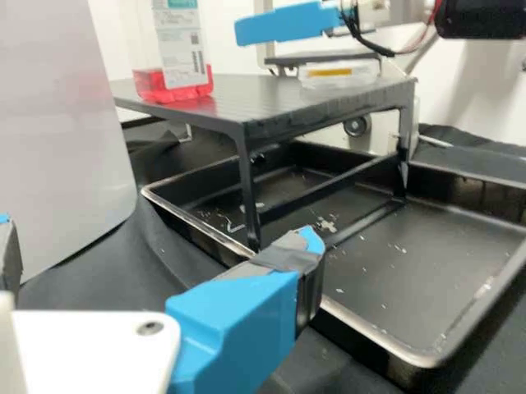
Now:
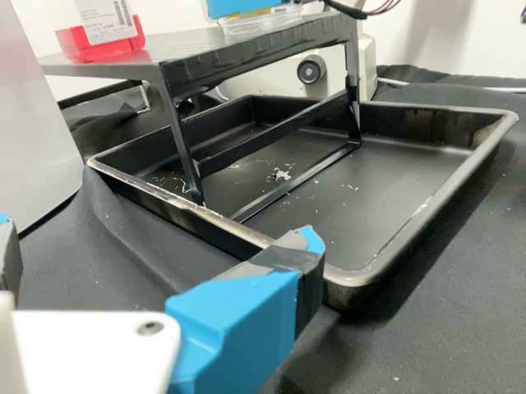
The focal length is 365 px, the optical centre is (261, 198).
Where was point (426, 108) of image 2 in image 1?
[476, 178]
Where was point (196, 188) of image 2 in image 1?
[255, 235]
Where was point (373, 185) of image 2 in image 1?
[421, 249]
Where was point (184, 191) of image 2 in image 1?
[230, 231]
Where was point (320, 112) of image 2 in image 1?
[371, 169]
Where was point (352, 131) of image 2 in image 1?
[397, 189]
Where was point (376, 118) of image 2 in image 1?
[423, 180]
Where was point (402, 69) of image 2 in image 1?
[444, 129]
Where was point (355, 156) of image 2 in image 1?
[400, 215]
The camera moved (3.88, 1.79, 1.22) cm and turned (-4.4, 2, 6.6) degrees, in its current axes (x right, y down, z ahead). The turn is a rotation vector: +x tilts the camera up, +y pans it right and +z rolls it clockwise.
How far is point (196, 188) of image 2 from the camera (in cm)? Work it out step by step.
Same point in image 1: (255, 235)
Lens distortion: small
Without the rotation = (255, 235) rotated by (4.4, -2, -6.6) degrees = (245, 208)
Shift in x = 245 - 196 = 49 px
Pixels from centre = 245 - 261 = -16 px
Depth = (focal length * move right - pixels from centre * move ahead) / shift = (365 * 3.88 - (-16) * 1.22) / 49 = (1416.2 - (-19.52)) / 49 = 1435.72 / 49 = 29.3 cm
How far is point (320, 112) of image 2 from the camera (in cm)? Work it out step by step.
Same point in image 1: (371, 169)
Lens distortion: small
Without the rotation = (371, 169) rotated by (4.4, -2, -6.6) degrees = (353, 129)
Shift in x = 353 - 320 = 33 px
Pixels from centre = 353 - 261 = 92 px
Depth = (focal length * move right - pixels from centre * move ahead) / shift = (365 * 3.88 - 92 * 1.22) / 33 = (1416.2 - 112.24) / 33 = 1303.96 / 33 = 39.5 cm
